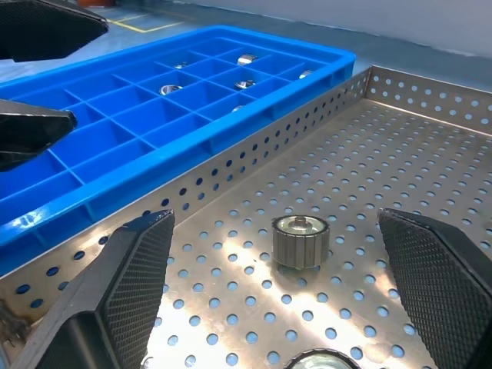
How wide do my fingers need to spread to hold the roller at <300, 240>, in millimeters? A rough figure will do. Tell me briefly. Just about 37 mm.
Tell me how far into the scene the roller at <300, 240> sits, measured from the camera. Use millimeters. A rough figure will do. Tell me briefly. The roller at <300, 240> sits about 194 mm away.
